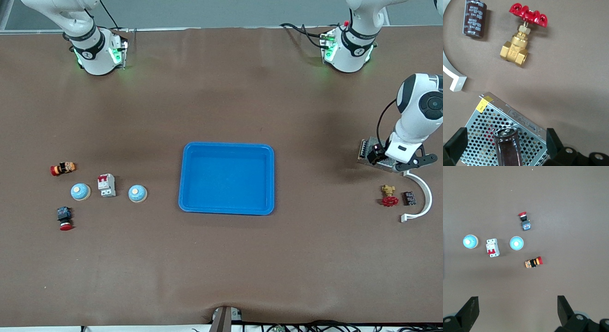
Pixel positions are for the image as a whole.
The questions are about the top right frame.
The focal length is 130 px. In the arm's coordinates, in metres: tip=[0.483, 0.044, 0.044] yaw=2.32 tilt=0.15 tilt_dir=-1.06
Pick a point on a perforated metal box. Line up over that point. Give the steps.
Perforated metal box: pixel (485, 129)
Spot straight below the gripper: (506, 135)
Offset right in the image ≈ -0.034 m
Offset up in the image ≈ 0.000 m
Image right, in the arm's axes = (cos(yaw), sin(yaw)) = (cos(2.32), sin(2.32)) = (-0.681, 0.732)
Image up, in the arm's axes = (-sin(yaw), cos(yaw)) = (-0.732, -0.681)
Move = offset right × image right + offset up × image up = -0.034 × (-0.681, 0.732) + 0.000 × (-0.732, -0.681) = (0.023, -0.025) m
Target = tip + move = (0.483, 0.044) + (0.023, -0.025) = (0.506, 0.019) m
Length of the move = √(0.023² + (-0.025)²) = 0.034 m
Lined up before the move (within 0.02 m)? 0.034 ≥ 0.02, so no
